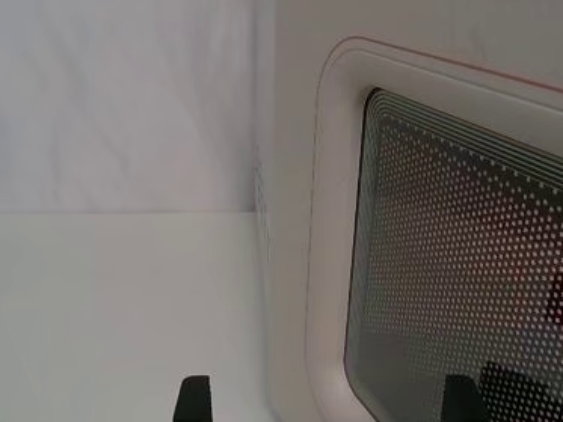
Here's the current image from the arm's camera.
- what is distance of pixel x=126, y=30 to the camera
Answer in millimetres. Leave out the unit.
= 494
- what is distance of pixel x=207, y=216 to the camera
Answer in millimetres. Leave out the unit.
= 554
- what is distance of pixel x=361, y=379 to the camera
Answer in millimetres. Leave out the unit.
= 246
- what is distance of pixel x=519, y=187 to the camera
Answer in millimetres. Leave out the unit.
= 154
